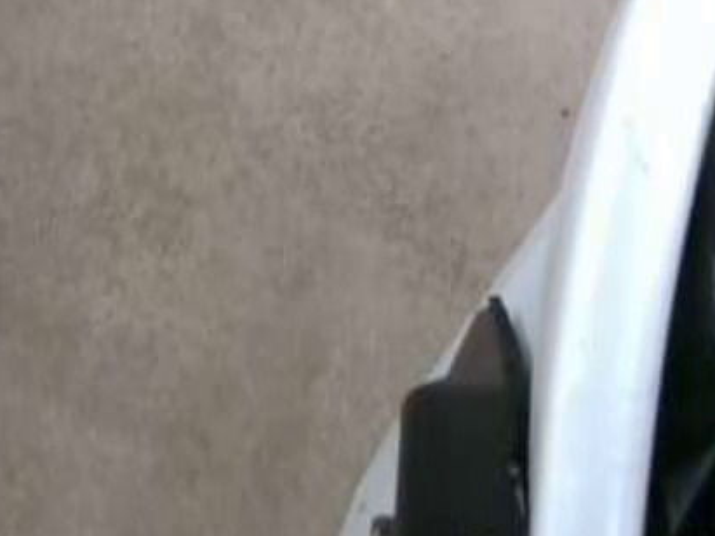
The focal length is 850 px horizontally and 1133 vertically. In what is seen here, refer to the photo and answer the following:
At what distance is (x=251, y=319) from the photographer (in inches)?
19.55

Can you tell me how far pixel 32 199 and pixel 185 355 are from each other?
0.11m

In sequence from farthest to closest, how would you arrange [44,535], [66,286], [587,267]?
[66,286] > [44,535] > [587,267]

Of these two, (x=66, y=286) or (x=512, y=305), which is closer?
(x=512, y=305)

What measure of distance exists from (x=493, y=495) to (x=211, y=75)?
1.624 ft

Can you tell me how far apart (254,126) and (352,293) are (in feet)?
0.36

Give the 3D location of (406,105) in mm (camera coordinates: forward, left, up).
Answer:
(608, -36, 84)

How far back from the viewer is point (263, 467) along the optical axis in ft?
1.49

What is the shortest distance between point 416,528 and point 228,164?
1.486ft

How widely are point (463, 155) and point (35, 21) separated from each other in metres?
0.28

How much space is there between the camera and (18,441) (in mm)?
432

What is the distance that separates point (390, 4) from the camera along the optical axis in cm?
65.3

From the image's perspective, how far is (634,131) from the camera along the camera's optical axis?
105 millimetres

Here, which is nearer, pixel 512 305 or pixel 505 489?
pixel 505 489

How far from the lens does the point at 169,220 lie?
517 millimetres

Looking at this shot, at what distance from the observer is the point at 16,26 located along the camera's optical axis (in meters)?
0.56

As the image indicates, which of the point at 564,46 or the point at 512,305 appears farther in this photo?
the point at 564,46

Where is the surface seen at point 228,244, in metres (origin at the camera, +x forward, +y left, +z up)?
(0.517, 0.074, 0.009)

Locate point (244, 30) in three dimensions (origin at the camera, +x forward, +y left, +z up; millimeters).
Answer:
(604, 74, 119)

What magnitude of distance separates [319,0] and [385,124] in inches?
3.75

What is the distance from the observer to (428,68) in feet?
2.07

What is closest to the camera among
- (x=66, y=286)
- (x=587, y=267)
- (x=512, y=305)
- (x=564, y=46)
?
(x=587, y=267)

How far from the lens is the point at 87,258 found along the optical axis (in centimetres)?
49.1
